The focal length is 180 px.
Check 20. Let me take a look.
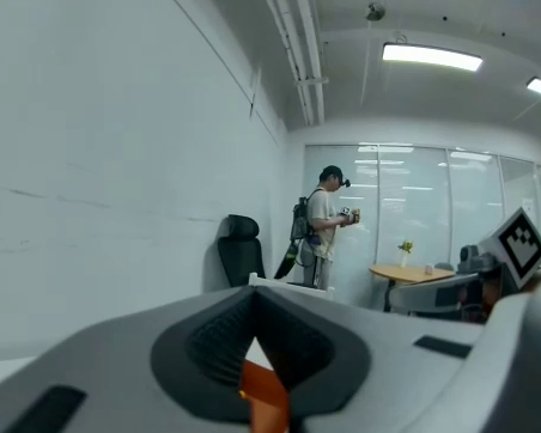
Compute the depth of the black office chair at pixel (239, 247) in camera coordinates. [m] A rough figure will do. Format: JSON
{"answer_m": 1.3}
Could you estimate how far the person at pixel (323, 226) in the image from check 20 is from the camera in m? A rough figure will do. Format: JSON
{"answer_m": 1.6}
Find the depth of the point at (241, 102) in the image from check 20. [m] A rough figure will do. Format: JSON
{"answer_m": 1.3}
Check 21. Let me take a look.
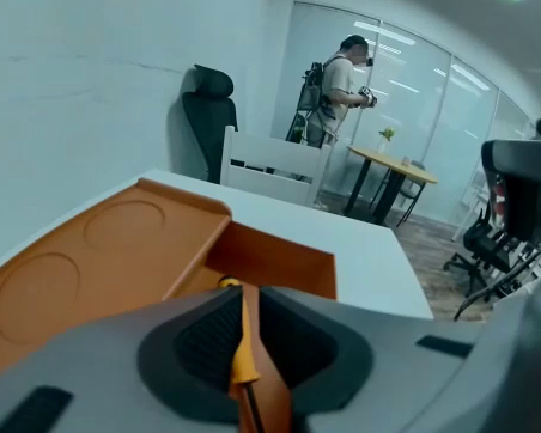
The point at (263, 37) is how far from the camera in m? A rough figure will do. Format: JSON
{"answer_m": 1.5}
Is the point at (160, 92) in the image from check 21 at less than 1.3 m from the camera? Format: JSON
{"answer": true}
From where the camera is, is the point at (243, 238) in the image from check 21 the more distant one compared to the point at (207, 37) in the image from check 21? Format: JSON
{"answer": false}
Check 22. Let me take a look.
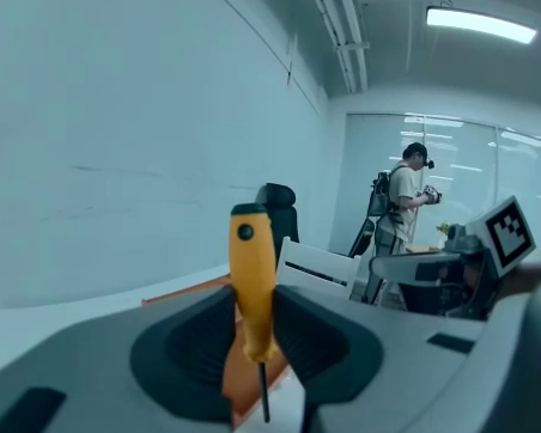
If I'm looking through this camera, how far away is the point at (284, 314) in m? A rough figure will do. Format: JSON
{"answer_m": 0.1}
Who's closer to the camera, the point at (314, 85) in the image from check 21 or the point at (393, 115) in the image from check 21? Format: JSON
{"answer": "point at (314, 85) in the image from check 21"}
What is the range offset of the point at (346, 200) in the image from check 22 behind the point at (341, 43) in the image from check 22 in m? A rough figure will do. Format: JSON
{"answer_m": 1.1}
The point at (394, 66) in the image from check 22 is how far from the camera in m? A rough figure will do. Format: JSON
{"answer_m": 1.9}
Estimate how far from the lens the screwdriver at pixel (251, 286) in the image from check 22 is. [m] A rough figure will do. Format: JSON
{"answer_m": 0.1}
